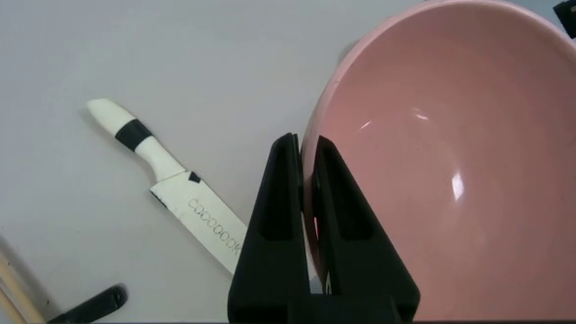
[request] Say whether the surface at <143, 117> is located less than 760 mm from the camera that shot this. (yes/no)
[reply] Yes.
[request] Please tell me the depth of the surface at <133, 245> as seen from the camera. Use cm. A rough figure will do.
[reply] Around 29 cm.
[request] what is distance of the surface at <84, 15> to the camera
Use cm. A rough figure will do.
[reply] Roughly 39 cm.
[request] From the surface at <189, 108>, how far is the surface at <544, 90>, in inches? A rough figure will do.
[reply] Estimated: 13 in.
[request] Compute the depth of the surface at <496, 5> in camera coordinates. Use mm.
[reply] Maybe 119 mm.
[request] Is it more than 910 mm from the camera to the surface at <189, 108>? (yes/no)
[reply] No.
